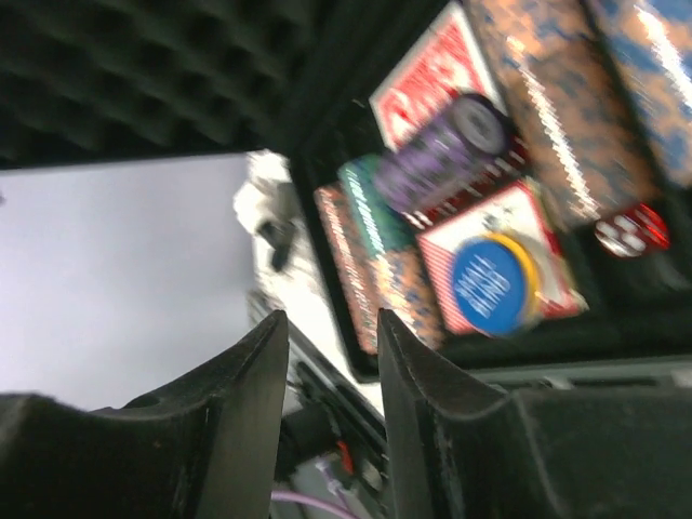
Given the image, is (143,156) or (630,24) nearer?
(630,24)

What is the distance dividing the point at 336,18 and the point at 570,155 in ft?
0.516

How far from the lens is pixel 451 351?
0.260 metres

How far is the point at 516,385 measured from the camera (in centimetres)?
20.7

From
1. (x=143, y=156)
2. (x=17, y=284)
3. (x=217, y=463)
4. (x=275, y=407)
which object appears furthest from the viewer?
(x=17, y=284)

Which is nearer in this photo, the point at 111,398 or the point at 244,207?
the point at 244,207

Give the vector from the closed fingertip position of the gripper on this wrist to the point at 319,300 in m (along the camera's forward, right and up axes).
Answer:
(0.344, -0.029, -0.024)

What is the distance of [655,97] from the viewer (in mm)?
140

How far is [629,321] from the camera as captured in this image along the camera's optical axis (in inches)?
6.59

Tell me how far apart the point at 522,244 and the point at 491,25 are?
0.100m

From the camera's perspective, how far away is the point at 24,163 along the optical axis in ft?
0.852

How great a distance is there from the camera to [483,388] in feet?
0.253

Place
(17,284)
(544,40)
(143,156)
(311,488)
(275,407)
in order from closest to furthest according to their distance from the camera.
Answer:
(275,407) → (544,40) → (143,156) → (17,284) → (311,488)

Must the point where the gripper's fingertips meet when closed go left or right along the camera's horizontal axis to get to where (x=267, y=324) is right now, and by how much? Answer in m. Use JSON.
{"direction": "left", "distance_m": 0.018}

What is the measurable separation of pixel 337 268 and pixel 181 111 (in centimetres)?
16.5

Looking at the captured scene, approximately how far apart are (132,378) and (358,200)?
0.562 metres

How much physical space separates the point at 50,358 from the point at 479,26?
675 millimetres

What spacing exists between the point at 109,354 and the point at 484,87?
648 mm

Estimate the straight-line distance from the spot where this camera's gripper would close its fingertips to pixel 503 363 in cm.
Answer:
11.4

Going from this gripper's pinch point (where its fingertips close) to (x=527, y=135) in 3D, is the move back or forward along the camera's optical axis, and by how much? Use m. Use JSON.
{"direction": "forward", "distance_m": 0.034}

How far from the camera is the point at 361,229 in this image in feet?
0.990

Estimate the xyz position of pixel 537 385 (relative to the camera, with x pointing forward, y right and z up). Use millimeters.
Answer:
(196, 88, -57)

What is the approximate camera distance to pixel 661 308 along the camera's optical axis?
0.525ft

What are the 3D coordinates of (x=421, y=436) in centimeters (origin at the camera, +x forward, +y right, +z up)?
(5.0, 0.9, -2.1)

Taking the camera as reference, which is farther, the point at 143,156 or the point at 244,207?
the point at 244,207

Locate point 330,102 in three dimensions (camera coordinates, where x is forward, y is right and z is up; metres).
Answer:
(0.300, -0.014, 0.114)

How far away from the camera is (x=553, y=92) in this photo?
0.165m
